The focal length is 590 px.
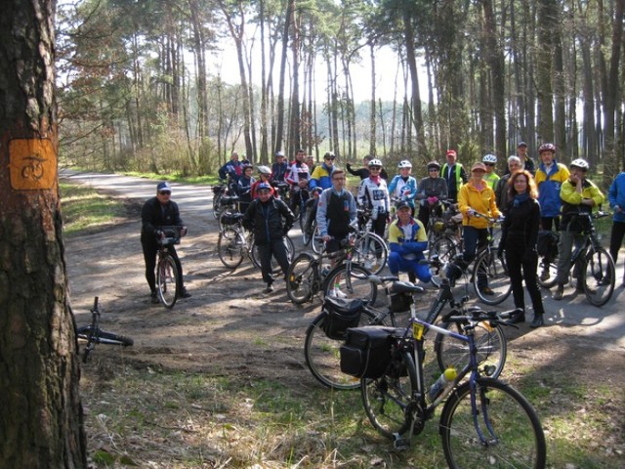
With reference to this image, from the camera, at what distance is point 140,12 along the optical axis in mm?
37281

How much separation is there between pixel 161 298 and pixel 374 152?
858 inches

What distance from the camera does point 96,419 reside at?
14.2 ft

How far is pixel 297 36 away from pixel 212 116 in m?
34.6

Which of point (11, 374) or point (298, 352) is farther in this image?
point (298, 352)

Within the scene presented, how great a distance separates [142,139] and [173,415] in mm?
47948

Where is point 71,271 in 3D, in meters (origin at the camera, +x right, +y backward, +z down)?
(-5.05, -12.32, 0.77)

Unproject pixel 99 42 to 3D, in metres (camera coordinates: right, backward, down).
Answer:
(-4.50, -12.37, -4.04)

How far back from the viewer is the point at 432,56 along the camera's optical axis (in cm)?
2278

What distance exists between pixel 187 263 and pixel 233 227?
1417 millimetres

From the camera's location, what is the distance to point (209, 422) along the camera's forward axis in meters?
4.68

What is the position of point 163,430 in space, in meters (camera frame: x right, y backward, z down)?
(-1.12, -4.41, 1.47)

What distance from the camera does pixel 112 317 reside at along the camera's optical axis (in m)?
8.76

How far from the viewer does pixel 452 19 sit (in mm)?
22312

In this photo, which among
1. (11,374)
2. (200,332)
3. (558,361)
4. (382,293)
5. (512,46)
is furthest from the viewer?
(512,46)

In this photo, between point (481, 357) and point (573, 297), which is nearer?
point (481, 357)

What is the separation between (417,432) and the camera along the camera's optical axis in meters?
4.44

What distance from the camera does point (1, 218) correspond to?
8.94 feet

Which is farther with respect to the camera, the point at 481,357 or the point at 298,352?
the point at 298,352

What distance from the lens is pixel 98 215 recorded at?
66.1 ft

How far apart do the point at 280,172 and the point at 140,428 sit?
1273cm

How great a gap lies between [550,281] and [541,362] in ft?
10.4

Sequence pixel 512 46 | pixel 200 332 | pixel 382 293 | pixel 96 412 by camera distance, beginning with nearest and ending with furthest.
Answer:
pixel 96 412
pixel 200 332
pixel 382 293
pixel 512 46
